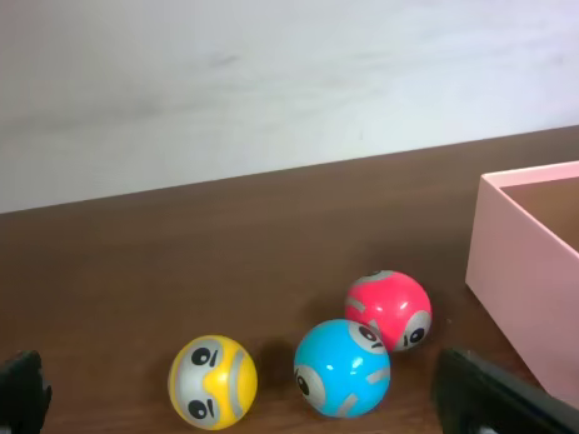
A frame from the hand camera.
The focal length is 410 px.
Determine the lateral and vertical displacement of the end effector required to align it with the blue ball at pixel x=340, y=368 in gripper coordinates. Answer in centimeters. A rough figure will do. Aligning the claw with the blue ball at pixel x=340, y=368 in the gripper's own frame takes 6cm to the right and 10cm down.
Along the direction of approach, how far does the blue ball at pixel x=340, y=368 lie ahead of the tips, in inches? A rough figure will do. Projected onto the approach axis, the distance from the fingertips to the blue ball at pixel x=340, y=368 comes to 4in.
